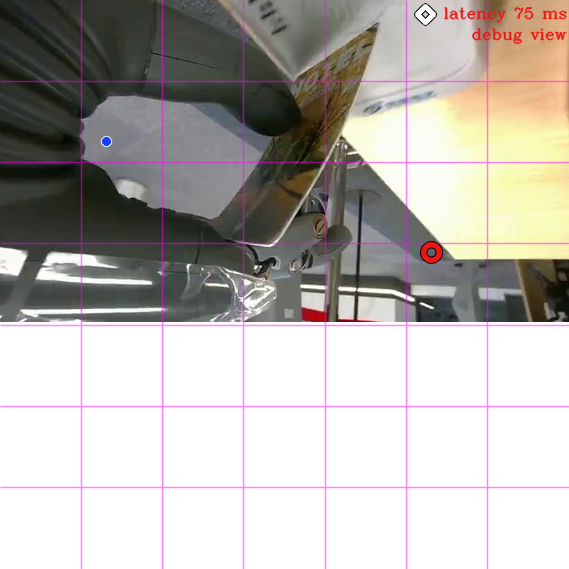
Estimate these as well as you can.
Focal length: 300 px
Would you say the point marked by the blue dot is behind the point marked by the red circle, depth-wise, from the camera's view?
No.

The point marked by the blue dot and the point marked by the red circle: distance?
332.7 centimetres.

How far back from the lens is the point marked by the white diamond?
10.8 centimetres.

